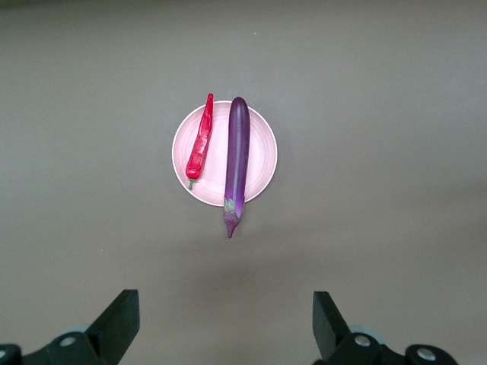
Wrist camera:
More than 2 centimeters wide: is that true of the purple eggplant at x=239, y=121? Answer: yep
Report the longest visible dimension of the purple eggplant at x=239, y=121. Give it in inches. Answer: roughly 9.3 inches
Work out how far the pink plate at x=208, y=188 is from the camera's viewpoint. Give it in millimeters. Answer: roughly 574 millimeters
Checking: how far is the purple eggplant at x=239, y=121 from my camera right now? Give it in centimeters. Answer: roughly 50.7 centimeters
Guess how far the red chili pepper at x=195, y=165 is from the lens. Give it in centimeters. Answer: roughly 54.6 centimeters
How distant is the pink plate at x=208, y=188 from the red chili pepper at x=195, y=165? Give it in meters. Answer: roughly 0.055 meters
